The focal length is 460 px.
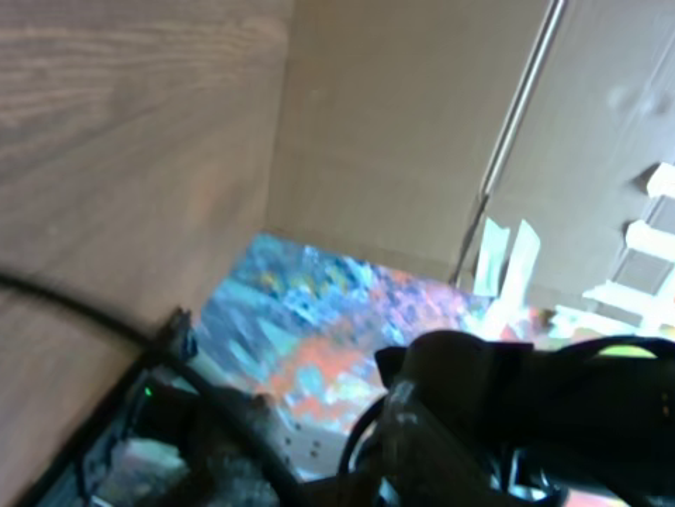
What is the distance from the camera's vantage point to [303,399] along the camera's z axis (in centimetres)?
128.8

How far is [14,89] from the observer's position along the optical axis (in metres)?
0.279

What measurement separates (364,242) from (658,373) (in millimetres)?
863

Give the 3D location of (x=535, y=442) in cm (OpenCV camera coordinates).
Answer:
(7.8, 7.5, 17.9)

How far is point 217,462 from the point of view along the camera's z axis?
6.3 cm

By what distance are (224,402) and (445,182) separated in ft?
2.077

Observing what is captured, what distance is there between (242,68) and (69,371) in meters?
0.449

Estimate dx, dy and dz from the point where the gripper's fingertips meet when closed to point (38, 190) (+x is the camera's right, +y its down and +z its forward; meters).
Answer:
(-0.210, -0.078, 0.225)

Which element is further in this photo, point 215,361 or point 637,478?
point 215,361

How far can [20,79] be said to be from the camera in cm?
28.1

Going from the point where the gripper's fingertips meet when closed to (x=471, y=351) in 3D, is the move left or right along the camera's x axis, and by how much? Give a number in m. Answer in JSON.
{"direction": "right", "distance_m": 0.065}

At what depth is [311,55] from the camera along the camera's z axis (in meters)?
0.852

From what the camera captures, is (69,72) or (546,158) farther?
(546,158)

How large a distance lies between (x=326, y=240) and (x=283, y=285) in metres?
0.176

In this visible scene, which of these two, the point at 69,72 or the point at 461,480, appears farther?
the point at 69,72

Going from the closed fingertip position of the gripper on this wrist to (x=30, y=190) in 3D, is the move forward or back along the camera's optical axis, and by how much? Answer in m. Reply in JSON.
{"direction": "forward", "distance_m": 0.217}

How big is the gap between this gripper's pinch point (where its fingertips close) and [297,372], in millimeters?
1190

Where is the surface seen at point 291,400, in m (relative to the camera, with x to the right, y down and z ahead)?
(-0.130, 0.418, 1.298)

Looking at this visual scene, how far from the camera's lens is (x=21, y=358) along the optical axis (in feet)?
1.139

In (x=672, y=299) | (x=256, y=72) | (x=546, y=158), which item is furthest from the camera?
(x=672, y=299)

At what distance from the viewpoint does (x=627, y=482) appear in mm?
164

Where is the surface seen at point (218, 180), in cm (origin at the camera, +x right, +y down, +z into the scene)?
(-17.4, -10.6, 67.2)

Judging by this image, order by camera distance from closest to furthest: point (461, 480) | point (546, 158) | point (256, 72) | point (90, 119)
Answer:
point (461, 480) → point (90, 119) → point (256, 72) → point (546, 158)

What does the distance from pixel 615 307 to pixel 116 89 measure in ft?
3.405

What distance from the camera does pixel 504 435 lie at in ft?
0.627

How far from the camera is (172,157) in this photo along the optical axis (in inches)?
19.95

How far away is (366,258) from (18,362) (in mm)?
763
